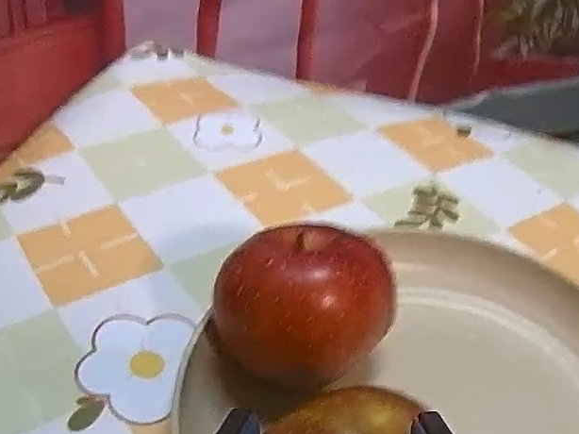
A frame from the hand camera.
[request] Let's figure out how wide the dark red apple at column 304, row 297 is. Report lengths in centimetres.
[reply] 6.5 cm.
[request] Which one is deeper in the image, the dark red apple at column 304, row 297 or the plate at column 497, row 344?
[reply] The plate.
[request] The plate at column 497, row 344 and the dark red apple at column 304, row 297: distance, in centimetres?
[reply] 10.6 cm.
